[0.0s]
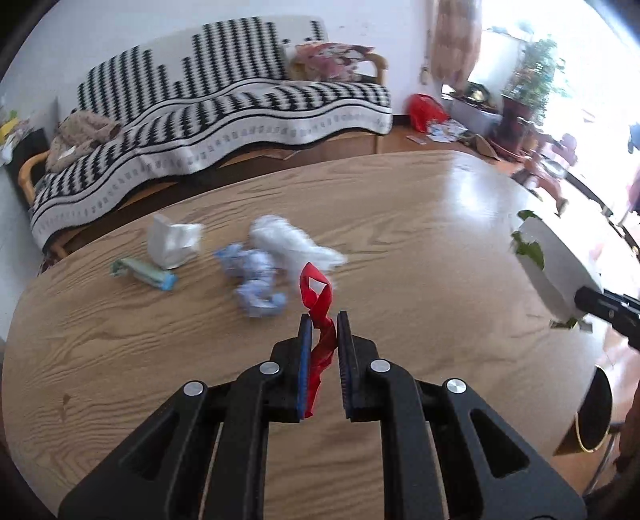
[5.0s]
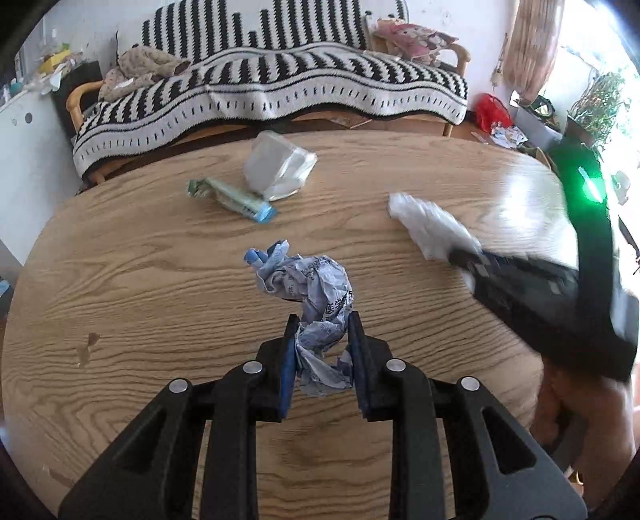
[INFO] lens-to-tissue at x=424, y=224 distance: 8.2in.
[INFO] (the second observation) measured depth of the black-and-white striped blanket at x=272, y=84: 24.3in.
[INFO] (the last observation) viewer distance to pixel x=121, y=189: 10.5in.
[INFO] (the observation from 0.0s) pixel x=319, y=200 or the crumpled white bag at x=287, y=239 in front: The crumpled white bag at x=287, y=239.
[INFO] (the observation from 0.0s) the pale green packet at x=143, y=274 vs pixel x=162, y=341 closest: Pixel x=162, y=341.
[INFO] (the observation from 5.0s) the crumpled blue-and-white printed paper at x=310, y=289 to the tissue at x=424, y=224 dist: 5.6in.
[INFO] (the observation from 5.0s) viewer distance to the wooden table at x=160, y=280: 7.4in.
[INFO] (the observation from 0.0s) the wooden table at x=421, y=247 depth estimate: 11.0in.
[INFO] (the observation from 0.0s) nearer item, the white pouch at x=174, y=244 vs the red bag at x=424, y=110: The white pouch.
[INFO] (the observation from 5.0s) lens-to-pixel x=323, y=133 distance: 13.2in.
